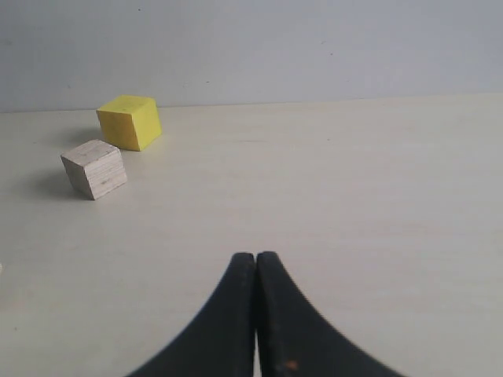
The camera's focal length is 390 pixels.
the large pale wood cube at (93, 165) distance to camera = 45.6 centimeters.
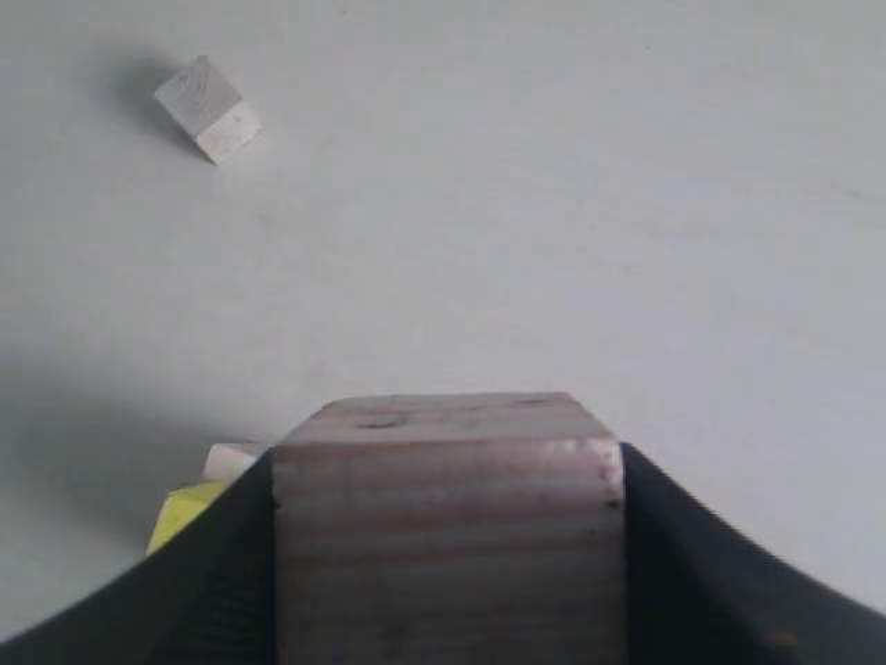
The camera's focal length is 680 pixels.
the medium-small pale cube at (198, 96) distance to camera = 40.5 centimeters.
